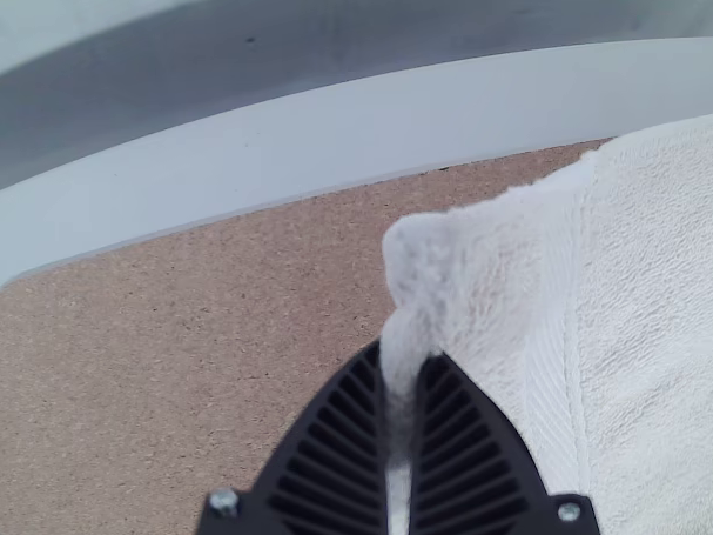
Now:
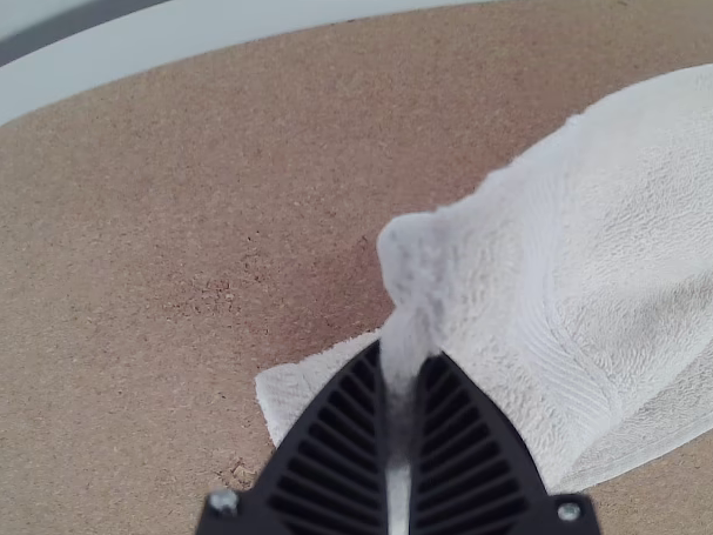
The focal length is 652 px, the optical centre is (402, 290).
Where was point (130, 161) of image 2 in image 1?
[179, 360]
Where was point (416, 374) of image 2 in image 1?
moved
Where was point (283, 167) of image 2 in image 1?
hidden
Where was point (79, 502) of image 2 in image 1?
out of view
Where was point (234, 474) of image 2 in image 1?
out of view
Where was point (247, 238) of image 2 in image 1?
hidden
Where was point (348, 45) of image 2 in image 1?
[444, 203]
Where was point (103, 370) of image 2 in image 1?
out of view
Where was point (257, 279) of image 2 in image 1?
hidden
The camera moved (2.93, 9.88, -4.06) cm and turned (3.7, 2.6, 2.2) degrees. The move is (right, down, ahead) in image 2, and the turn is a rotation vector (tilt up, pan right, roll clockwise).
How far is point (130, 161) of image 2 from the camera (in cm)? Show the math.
In image 1: (179, 360)
Lens distortion: too large to triangulate
Depth ≈ 25.6 cm
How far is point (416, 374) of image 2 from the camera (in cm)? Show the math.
In image 1: it moved, so can't triangulate
Depth ≈ 11.4 cm
